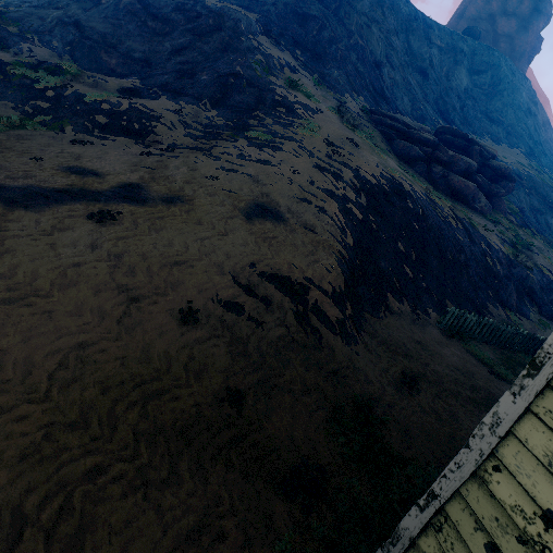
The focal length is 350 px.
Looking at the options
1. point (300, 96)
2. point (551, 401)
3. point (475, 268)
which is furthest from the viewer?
point (300, 96)

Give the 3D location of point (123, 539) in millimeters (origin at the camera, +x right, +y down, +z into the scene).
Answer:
(-1595, 2721, 3866)

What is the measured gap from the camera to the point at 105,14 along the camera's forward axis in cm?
2314

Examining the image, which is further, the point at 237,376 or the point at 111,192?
the point at 111,192

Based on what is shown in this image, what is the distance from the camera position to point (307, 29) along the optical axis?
101ft

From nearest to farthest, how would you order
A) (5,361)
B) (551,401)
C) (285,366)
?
(551,401), (5,361), (285,366)

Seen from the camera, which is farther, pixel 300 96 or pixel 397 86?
pixel 397 86

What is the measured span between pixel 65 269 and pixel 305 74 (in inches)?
1018

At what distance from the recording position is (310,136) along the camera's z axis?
17015 millimetres

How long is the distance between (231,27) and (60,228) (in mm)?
22707

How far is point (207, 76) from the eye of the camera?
65.5ft

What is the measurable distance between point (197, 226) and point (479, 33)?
7226cm

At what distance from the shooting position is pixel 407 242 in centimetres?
1553

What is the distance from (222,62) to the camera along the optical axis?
69.4 ft

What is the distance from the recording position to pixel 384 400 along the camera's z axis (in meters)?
7.94

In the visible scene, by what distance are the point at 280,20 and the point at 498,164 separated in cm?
2332

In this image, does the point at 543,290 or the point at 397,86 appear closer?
the point at 543,290

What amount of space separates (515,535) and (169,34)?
29079 millimetres

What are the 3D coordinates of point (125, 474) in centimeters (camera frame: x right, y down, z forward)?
(-182, 236, 441)

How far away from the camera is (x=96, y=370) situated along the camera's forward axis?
5345mm

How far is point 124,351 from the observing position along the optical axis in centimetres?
583

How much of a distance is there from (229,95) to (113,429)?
19160mm

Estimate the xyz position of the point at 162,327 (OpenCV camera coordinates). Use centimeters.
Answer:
(-211, 91, 655)
